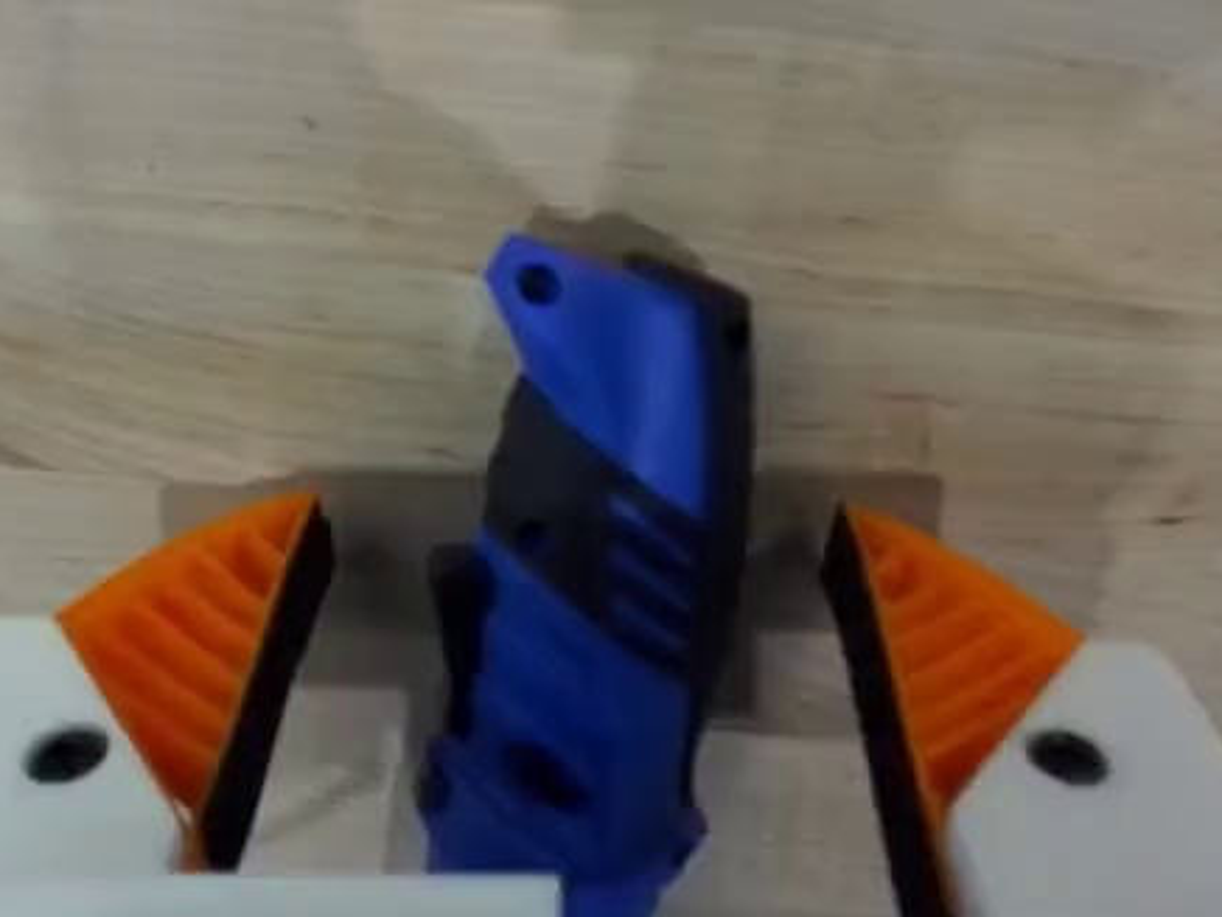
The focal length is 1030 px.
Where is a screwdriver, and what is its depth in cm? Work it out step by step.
Pixel: (603, 565)
Opposite edges: (443, 602), (725, 646)
Apparent span = √((725 − 443)² + (646 − 602)²) = 285 px
Real span ≈ 5.0 cm
Distance = focal length × real span / apparent span = 1030 × 5.0 / 285 = 18.1 cm
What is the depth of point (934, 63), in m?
0.18
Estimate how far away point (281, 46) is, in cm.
18.2
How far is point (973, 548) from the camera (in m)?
0.21
